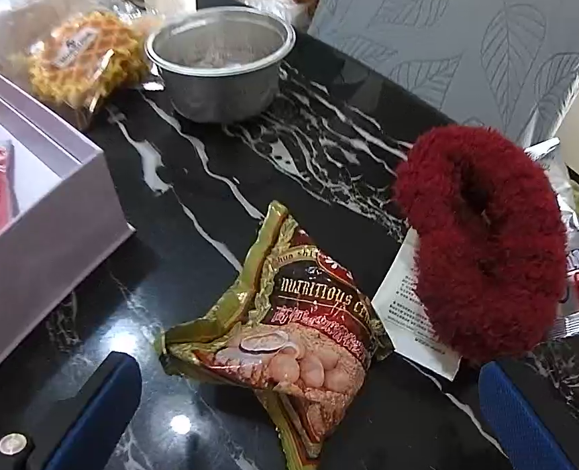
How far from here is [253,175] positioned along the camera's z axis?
0.24 metres

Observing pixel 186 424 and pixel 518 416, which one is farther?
pixel 186 424

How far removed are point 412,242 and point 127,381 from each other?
5.91 inches

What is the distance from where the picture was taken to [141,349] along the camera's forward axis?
0.567ft

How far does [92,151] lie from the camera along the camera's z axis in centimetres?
17.2

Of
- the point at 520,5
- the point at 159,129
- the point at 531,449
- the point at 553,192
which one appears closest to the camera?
the point at 531,449

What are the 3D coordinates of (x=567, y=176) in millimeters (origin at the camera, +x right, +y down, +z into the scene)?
(161, -34, 199)

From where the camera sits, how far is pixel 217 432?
0.15m

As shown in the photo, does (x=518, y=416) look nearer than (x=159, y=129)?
Yes

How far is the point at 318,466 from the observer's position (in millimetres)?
148

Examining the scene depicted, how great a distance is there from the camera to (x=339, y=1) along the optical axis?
55.1 centimetres

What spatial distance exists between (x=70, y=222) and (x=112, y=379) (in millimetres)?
101

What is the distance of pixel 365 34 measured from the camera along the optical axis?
1.771 ft

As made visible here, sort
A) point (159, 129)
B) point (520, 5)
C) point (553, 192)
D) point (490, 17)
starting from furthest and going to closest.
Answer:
point (490, 17) → point (520, 5) → point (159, 129) → point (553, 192)

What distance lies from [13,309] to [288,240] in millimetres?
132

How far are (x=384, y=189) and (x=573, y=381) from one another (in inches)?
6.24

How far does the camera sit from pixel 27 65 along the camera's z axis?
25.2cm

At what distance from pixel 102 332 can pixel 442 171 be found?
0.548 feet

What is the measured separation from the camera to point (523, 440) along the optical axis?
76 millimetres

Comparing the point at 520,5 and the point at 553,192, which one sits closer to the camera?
the point at 553,192

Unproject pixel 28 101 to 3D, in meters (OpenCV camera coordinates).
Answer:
(-0.154, -0.078, 0.198)

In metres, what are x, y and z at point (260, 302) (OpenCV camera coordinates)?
(-0.012, 0.027, 0.163)
